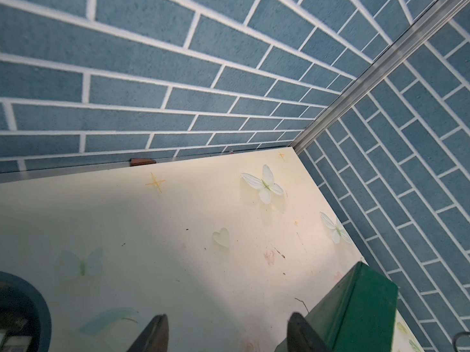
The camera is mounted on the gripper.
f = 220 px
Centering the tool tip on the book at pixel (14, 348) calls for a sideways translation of 17.6 centimetres to the left.
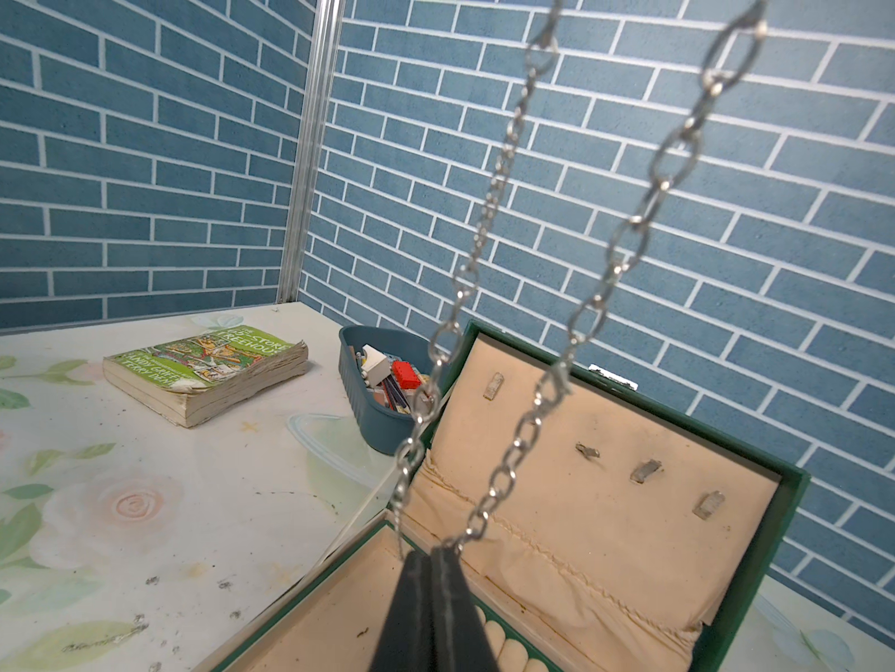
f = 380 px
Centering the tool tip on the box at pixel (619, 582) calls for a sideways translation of 13.9 centimetres to the right.
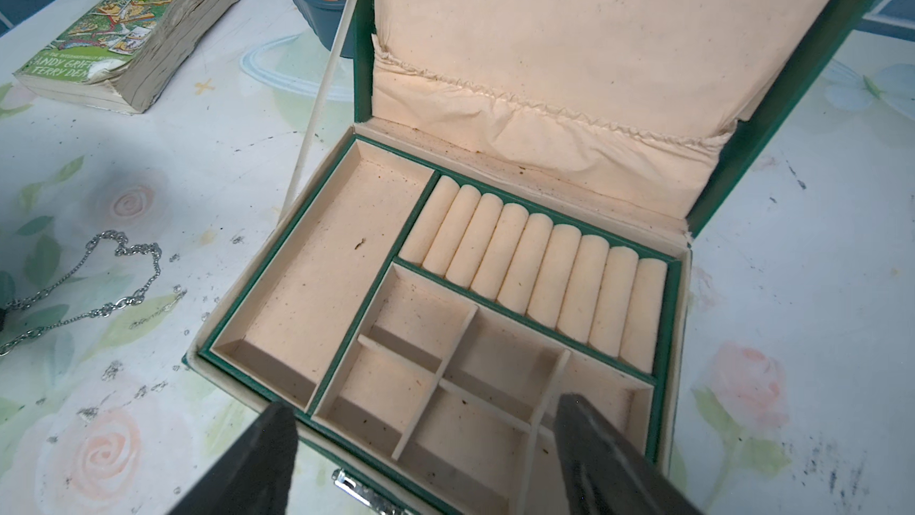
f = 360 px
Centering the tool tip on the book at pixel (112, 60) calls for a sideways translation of 28.3 centimetres to the left.
